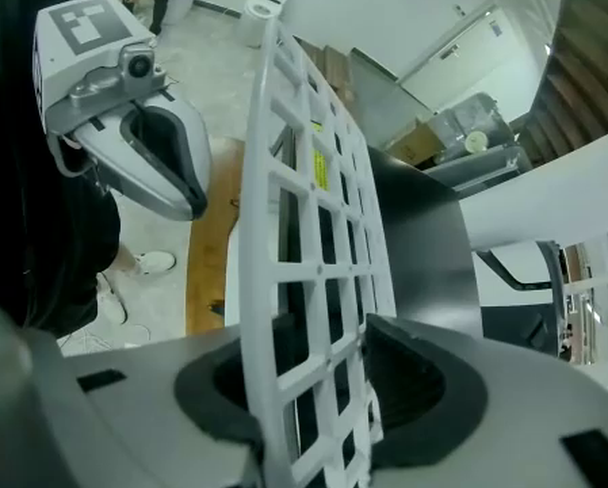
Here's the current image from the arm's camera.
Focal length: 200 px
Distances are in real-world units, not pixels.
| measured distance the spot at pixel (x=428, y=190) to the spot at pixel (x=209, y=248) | 22.7 inches |
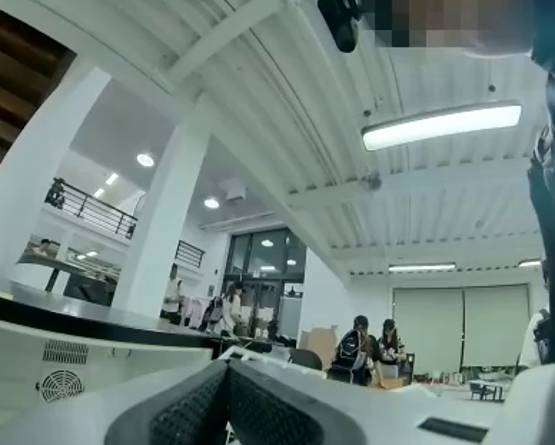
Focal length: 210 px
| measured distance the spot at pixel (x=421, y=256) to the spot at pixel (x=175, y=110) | 164.3 inches |
